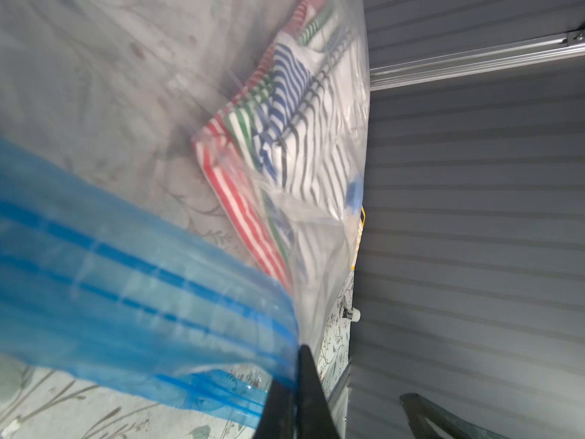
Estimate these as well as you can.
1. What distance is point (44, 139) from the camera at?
~102 mm
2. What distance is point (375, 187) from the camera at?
~680 mm
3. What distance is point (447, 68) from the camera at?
~620 mm
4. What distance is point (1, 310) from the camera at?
~93 mm
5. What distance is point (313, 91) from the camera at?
~191 mm
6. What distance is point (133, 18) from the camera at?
~130 mm
